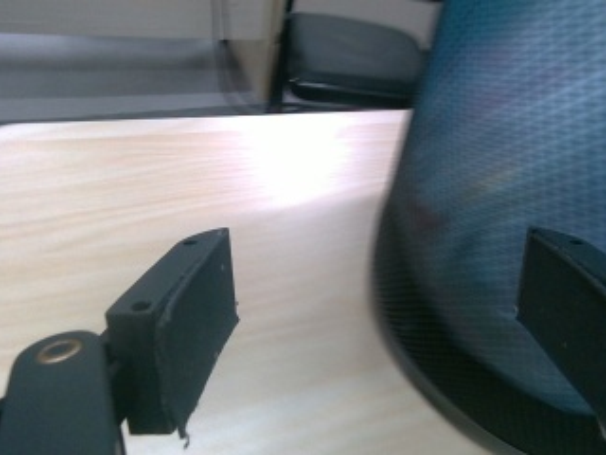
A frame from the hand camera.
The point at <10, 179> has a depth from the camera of 25 centimetres.
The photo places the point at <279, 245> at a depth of 24 centimetres.
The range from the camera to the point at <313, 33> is 105 centimetres.
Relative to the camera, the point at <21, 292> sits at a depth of 21 centimetres.
